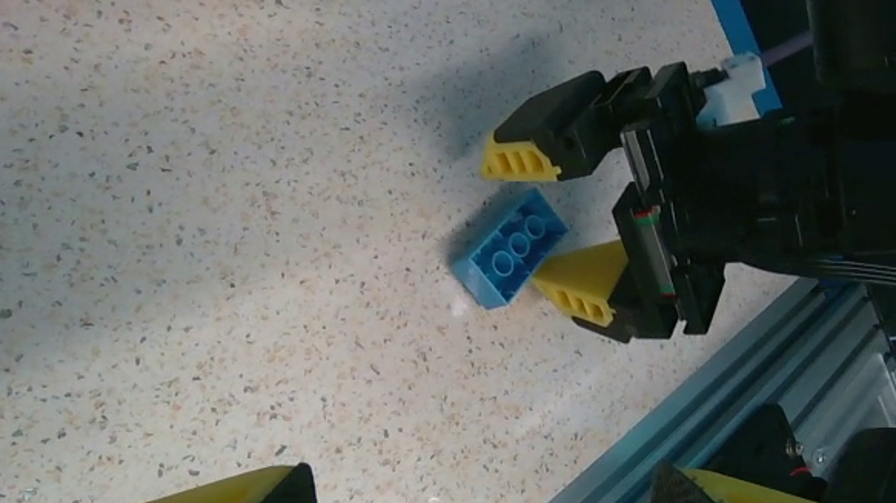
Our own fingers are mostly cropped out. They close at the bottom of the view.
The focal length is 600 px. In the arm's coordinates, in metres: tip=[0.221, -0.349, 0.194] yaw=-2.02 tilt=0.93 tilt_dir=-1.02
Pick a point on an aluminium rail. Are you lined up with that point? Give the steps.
Aluminium rail: at (676, 436)
Where the gripper would land if lowered straight down: (223, 463)
Gap right in the picture ≈ 0.274 m
Gap up in the picture ≈ 0.013 m
Picture right, in the arm's axes = (cos(yaw), sin(yaw)) = (cos(-2.02), sin(-2.02)) = (-0.434, -0.901)
Picture up, in the arm's axes = (-sin(yaw), cos(yaw)) = (0.901, -0.434)
Move = gap right × picture right + gap up × picture up = 0.274 × (-0.434, -0.901) + 0.013 × (0.901, -0.434) = (-0.107, -0.253) m
Target = tip + move = (0.221, -0.349) + (-0.107, -0.253) = (0.114, -0.602) m
Distance to move = √((-0.107)² + (-0.253)²) = 0.275 m
Lined up (within 0.02 m)? 0.275 ≥ 0.02, so no
